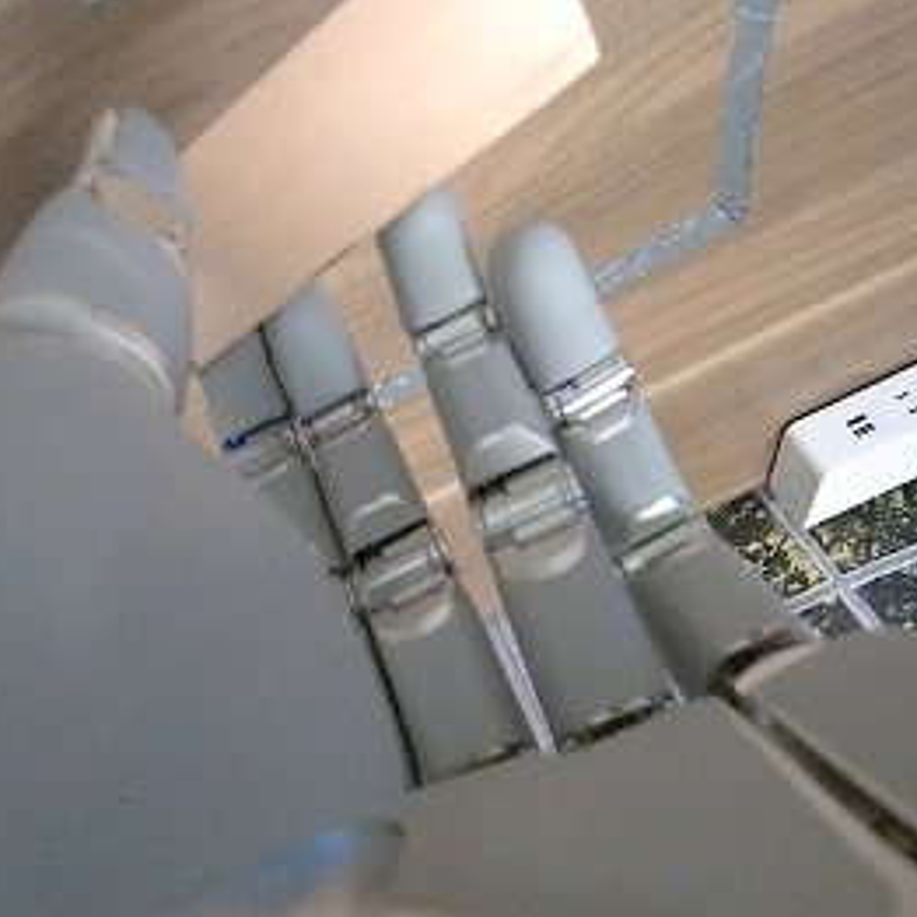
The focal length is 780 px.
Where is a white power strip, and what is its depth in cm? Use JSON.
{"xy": [904, 425], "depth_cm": 51.4}
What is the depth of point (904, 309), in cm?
48.4
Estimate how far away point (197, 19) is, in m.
0.245
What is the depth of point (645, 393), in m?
0.466
